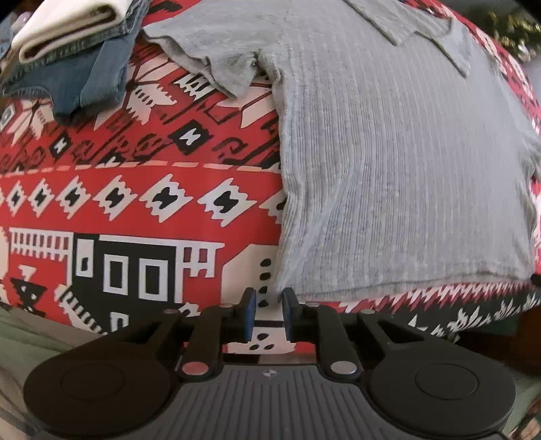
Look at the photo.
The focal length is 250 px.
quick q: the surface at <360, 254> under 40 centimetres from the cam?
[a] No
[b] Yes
b

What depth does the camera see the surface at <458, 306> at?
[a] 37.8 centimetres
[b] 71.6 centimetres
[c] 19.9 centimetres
c

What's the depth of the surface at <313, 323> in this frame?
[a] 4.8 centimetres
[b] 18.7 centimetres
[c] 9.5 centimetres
c

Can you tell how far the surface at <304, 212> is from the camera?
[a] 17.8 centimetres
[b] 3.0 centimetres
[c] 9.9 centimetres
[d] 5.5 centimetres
a

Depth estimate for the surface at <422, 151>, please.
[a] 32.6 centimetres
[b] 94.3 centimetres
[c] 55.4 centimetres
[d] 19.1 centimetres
d

